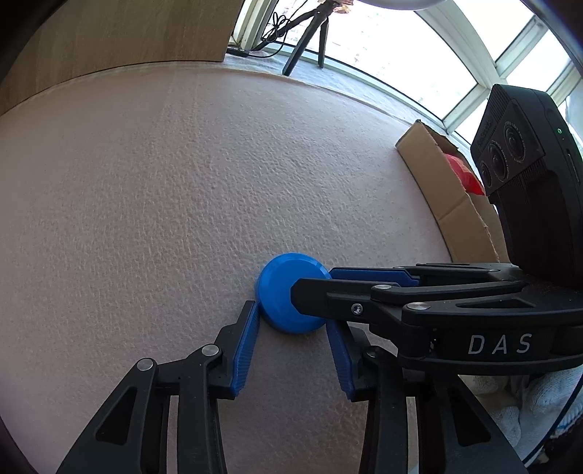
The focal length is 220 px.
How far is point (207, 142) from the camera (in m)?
0.171
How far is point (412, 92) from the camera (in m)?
0.576
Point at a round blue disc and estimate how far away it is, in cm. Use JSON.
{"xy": [286, 269], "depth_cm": 13.0}
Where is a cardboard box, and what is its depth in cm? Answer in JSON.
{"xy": [470, 228], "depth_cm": 21.0}
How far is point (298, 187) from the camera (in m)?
0.186
